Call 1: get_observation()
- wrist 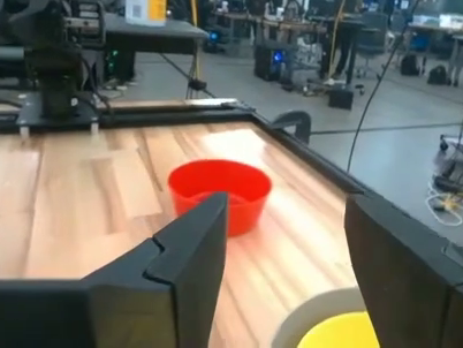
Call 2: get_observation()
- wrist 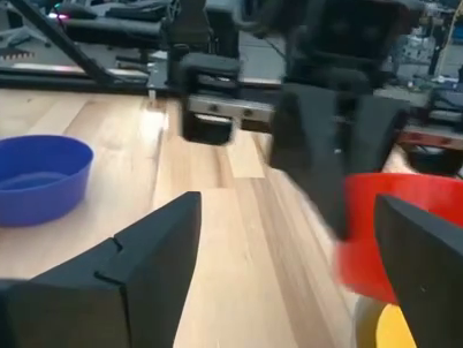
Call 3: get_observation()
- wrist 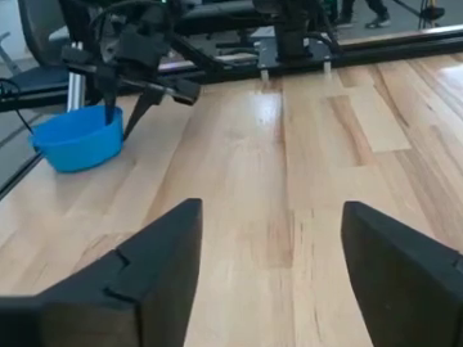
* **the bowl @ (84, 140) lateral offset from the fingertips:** 20.0 cm to the left
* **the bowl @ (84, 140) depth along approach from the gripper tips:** 37.4 cm
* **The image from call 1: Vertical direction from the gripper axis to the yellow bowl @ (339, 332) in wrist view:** down
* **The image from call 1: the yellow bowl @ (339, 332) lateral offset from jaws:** 4.5 cm to the right
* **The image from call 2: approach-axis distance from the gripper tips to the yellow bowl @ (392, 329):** 9.5 cm
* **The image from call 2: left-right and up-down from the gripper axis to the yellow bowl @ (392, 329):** 7.9 cm to the right and 15.1 cm down
